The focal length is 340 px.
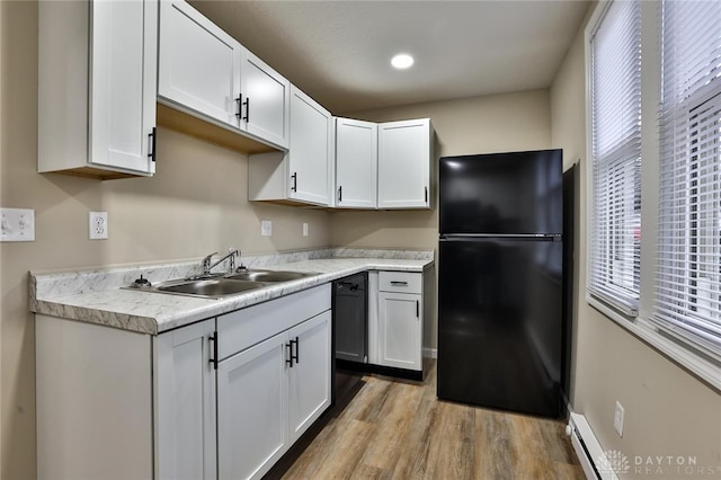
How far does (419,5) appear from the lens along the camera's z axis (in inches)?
71.7

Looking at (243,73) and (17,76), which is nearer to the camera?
(17,76)

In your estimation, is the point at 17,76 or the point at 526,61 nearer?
the point at 17,76

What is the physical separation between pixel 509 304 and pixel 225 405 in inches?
68.3

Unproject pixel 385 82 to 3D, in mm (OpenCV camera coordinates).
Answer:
(209, -1299, 2775)

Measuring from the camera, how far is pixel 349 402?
229cm

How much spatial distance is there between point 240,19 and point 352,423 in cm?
248

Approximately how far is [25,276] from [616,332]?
2344mm

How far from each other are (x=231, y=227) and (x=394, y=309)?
1360 mm

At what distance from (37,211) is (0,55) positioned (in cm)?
54

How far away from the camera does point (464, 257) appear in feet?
7.40

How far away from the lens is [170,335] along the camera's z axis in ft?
3.35

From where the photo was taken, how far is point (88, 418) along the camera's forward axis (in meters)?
1.11

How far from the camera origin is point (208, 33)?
1603 millimetres

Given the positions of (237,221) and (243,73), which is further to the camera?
(237,221)

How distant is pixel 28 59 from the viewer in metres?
1.23

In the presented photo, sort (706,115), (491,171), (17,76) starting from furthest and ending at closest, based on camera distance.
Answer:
(491,171), (17,76), (706,115)

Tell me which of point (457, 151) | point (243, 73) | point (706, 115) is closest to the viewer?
point (706, 115)

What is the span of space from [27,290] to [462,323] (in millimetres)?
2208

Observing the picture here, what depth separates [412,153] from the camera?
9.59ft

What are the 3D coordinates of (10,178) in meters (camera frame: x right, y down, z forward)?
(-1.22, -0.21, 1.17)

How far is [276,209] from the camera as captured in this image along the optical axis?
2646 millimetres

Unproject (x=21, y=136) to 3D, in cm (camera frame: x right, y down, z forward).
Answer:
(-122, -37, 121)
